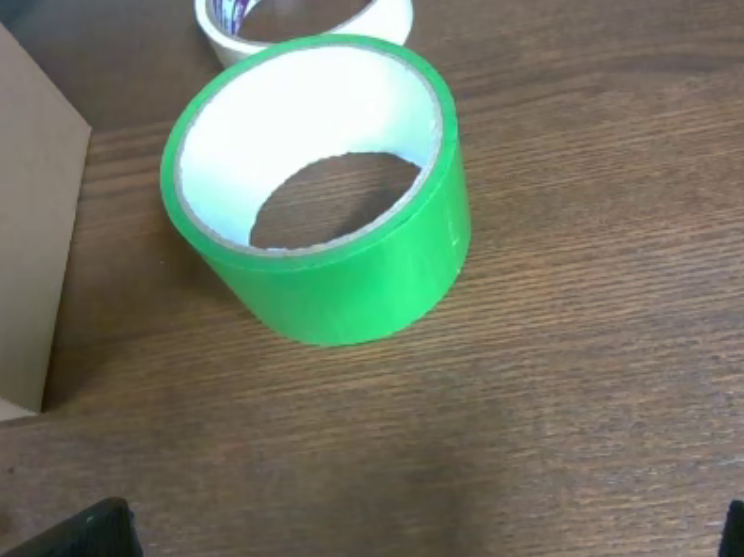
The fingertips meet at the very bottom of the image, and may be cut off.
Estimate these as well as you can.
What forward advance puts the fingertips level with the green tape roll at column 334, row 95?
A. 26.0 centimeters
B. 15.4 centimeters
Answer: B.
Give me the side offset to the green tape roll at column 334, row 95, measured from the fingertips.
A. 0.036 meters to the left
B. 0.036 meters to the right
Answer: A.
